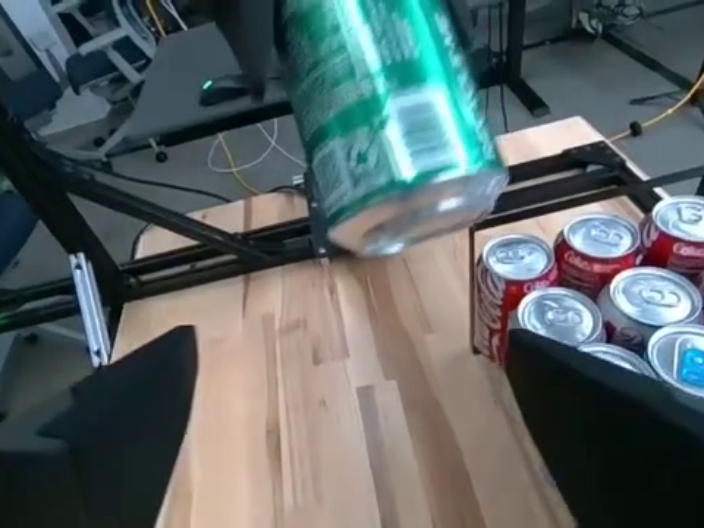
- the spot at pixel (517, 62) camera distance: 256.9 centimeters
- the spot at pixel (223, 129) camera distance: 97.3 centimeters
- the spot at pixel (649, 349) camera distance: 30.5 centimeters
